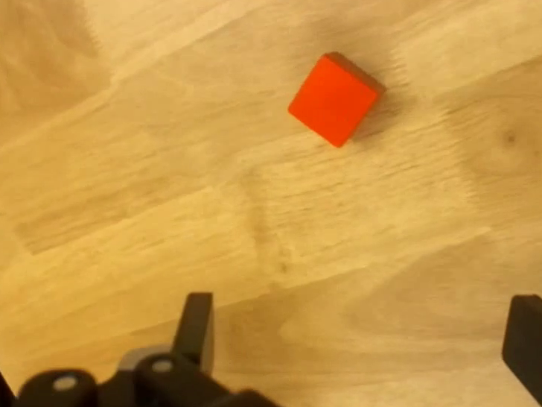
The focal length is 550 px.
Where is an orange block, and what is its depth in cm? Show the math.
Position in the image: (337, 95)
Edges: (311, 129), (357, 67)
Size in the image = sqrt((357 - 311)^2 + (129 - 67)^2) = 77 px
Actual size ≈ 3.6 cm
Distance from the camera = focal length * actual size / size in the image = 550 * 3.6 / 77 = 25.7 cm
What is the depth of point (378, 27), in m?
0.271
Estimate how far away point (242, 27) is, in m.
0.292
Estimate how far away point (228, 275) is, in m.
0.354
